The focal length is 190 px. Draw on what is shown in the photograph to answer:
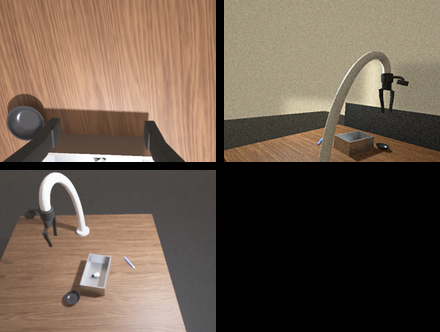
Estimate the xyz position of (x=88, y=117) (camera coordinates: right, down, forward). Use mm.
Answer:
(-44, 82, 426)

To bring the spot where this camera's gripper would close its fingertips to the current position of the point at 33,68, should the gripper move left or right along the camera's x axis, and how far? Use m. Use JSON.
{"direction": "left", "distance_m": 0.154}

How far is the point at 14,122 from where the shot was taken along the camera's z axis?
1.370 feet

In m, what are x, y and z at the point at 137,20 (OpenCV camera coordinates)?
(0.059, -0.121, 0.378)

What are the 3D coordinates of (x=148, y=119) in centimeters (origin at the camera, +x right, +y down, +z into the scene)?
(9.2, 8.6, 42.6)

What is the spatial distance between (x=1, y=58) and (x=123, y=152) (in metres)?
0.317

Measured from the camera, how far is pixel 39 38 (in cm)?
38.7

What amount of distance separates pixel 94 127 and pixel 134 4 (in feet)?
0.906

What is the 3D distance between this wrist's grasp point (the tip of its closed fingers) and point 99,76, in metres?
0.257

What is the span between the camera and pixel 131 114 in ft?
1.389

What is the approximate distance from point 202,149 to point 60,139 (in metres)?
0.328

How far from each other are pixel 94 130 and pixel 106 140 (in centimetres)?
4.0

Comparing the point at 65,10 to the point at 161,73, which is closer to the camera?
the point at 65,10

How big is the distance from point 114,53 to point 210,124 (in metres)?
0.273

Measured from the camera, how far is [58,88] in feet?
1.348

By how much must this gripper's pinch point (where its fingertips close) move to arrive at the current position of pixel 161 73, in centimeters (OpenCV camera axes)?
(11.9, -5.3, 25.0)

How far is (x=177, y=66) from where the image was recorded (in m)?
0.398

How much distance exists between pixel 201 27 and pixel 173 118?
0.202m

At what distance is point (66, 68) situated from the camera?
40.1 centimetres

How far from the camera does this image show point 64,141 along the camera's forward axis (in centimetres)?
39.9

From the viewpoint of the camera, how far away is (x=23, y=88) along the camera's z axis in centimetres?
41.1

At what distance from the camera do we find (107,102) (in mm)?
417
